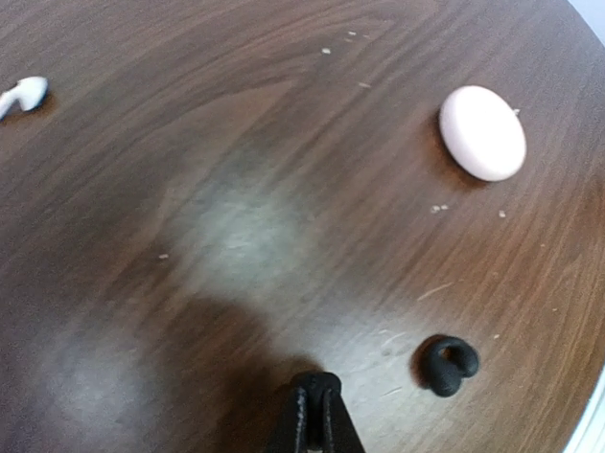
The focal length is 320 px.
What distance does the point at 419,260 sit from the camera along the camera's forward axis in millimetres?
126

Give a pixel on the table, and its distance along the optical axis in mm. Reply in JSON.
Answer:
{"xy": [235, 236], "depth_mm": 113}

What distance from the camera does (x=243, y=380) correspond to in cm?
10.3

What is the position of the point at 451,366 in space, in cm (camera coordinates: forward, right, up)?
(10.9, 5.8, -5.4)

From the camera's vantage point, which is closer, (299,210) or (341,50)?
(299,210)

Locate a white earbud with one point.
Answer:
(19, 96)

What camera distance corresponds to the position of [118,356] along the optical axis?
0.312 feet

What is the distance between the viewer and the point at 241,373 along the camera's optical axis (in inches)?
4.07

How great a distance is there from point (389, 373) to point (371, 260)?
46 millimetres

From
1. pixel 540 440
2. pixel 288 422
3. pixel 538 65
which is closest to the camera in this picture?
pixel 288 422

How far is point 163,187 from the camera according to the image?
11.1 cm

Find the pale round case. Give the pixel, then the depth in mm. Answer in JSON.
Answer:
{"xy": [481, 132], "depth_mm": 126}

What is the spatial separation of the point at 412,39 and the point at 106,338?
0.205 meters

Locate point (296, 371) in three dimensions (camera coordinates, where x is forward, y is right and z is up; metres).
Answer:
(0.107, -0.002, -0.052)

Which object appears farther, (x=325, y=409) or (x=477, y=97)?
(x=477, y=97)

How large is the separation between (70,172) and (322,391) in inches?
4.88

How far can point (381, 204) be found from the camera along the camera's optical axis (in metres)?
0.128

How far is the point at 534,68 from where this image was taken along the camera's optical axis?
7.27 inches

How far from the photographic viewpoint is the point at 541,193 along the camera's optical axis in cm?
15.4

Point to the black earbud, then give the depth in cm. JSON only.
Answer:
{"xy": [446, 365], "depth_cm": 10.9}

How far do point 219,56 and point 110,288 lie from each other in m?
0.106
